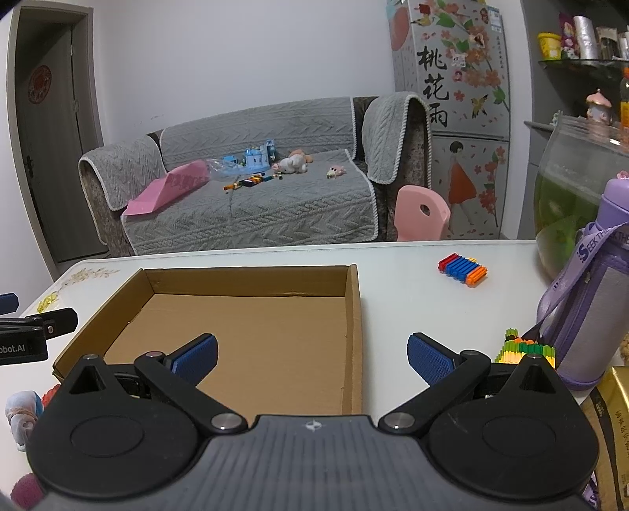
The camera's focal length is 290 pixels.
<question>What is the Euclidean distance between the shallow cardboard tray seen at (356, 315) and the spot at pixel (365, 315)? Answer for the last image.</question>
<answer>about 7.9 cm</answer>
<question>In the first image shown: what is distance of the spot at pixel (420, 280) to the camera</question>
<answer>about 39.8 cm</answer>
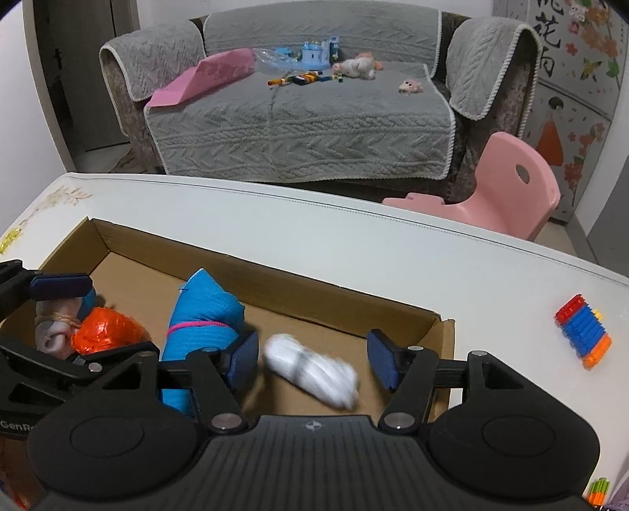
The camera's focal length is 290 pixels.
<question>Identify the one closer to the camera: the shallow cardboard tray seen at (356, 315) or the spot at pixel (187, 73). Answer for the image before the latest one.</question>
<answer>the shallow cardboard tray seen at (356, 315)</answer>
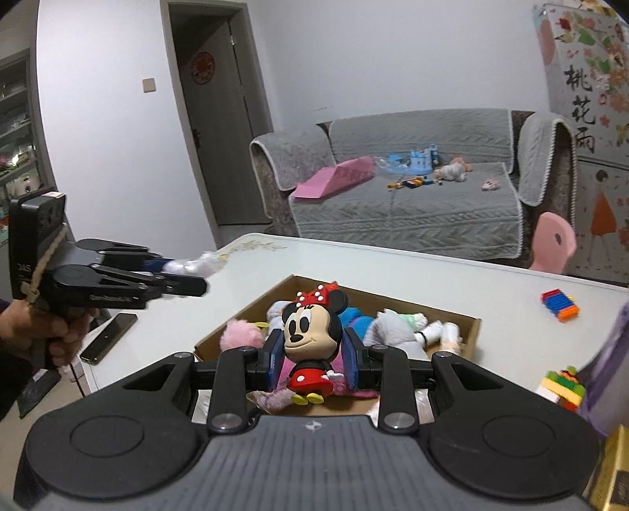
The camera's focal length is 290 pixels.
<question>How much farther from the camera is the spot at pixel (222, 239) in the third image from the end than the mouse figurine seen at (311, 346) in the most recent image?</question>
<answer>105.3 cm</answer>
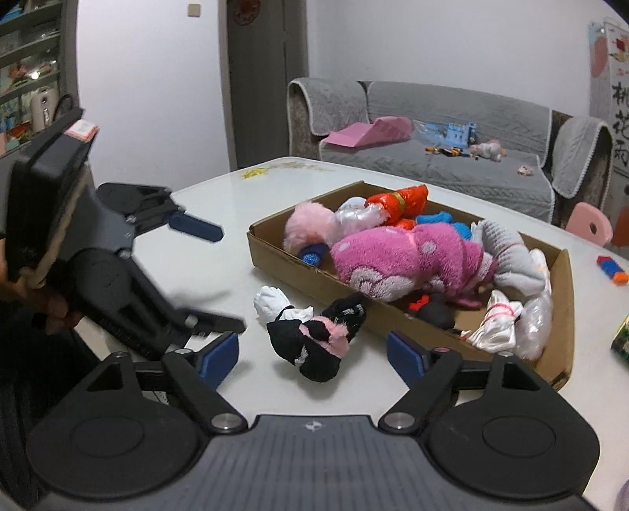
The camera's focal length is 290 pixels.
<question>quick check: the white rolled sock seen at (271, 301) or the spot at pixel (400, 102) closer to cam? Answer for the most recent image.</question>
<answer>the white rolled sock seen at (271, 301)</answer>
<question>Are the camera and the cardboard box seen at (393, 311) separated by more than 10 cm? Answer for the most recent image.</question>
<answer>yes</answer>
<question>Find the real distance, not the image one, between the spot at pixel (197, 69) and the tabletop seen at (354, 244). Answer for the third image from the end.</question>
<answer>about 94.0 cm</answer>
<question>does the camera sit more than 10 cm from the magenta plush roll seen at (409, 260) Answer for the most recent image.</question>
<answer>yes</answer>
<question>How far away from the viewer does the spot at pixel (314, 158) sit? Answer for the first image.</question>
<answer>about 139.8 cm</answer>
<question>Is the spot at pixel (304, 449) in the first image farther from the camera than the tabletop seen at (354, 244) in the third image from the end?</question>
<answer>no</answer>
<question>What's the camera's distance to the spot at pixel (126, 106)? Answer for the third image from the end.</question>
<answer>about 94.5 cm</answer>
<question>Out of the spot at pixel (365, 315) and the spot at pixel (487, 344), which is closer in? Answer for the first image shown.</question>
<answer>the spot at pixel (487, 344)</answer>
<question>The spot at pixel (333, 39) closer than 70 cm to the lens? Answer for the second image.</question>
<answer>no</answer>
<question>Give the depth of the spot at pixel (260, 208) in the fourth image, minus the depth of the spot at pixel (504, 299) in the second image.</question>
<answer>27.5 cm</answer>
